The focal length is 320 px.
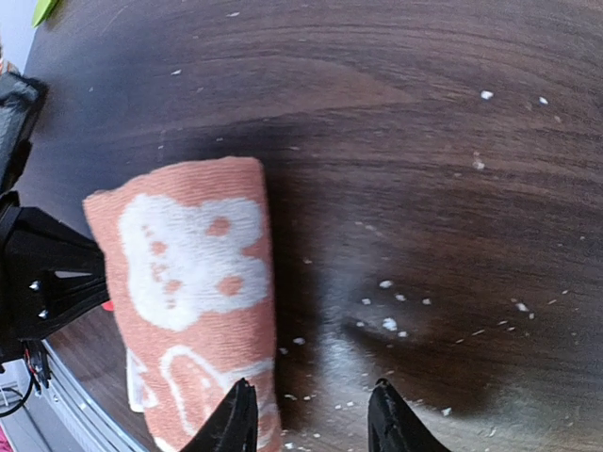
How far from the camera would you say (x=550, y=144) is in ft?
0.279

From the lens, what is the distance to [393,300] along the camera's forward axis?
11.2cm

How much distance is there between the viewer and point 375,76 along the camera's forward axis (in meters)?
0.112

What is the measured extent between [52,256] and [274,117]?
5.17 inches

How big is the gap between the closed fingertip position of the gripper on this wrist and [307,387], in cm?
4.1

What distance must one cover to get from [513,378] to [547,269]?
0.042 metres

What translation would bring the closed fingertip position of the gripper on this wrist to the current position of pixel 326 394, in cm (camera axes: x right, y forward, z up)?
(0.7, 3.3, -1.9)

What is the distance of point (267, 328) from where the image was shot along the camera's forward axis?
0.386 feet

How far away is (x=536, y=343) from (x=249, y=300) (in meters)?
0.106

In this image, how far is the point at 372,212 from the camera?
115 millimetres

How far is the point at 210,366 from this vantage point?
4.29 inches

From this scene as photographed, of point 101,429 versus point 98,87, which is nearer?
point 98,87

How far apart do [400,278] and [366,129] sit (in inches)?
2.22

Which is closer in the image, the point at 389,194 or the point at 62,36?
the point at 389,194

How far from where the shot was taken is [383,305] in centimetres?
11.4

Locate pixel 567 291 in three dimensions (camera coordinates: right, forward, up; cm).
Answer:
(9.1, 8.3, -2.3)

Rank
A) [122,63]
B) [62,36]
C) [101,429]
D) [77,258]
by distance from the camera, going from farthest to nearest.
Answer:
[62,36], [101,429], [122,63], [77,258]

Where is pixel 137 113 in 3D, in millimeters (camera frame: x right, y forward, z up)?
(-109, 179, 71)

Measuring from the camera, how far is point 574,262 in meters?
0.082

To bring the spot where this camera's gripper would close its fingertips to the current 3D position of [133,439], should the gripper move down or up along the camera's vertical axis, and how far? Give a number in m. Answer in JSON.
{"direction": "down", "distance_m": 0.133}

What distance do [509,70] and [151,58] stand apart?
20.1cm

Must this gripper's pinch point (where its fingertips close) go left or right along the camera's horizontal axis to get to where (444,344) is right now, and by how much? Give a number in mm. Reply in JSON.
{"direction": "right", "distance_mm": 49}

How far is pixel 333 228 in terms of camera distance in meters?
0.122

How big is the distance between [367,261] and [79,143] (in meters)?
0.254

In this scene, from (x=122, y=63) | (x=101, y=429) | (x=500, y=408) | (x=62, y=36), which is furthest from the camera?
(x=62, y=36)

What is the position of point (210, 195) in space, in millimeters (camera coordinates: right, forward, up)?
(-33, 107, 10)

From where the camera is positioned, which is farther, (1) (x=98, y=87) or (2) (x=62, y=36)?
(2) (x=62, y=36)
